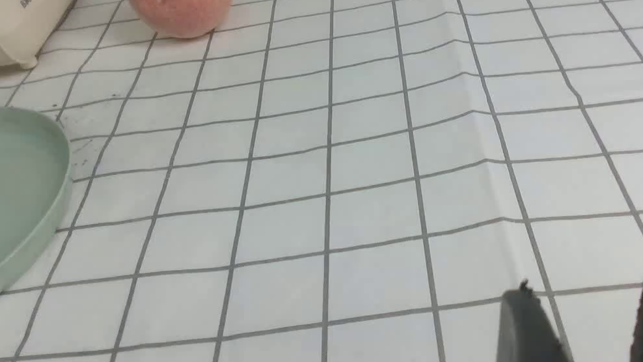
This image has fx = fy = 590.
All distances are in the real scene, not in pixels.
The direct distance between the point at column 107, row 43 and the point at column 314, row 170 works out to 254 millimeters.
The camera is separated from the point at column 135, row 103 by 408 millimeters.
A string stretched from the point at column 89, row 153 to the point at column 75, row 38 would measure 171 millimeters.
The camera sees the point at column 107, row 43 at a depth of 484 millimeters.
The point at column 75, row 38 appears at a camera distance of 501 millimeters.
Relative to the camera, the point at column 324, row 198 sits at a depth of 304 millimeters.
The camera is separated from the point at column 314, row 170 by 321 millimeters.
